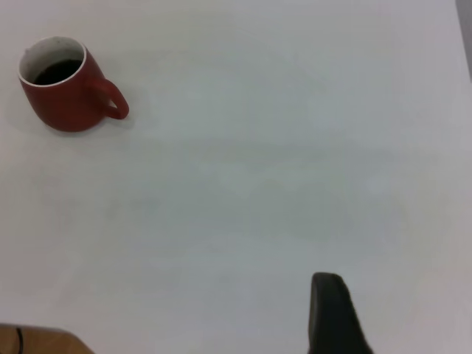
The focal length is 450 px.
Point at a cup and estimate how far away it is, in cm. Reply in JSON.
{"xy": [63, 99], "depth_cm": 52.3}
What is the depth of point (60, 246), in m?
0.507
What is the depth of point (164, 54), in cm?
63.9
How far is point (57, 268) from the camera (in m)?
0.495
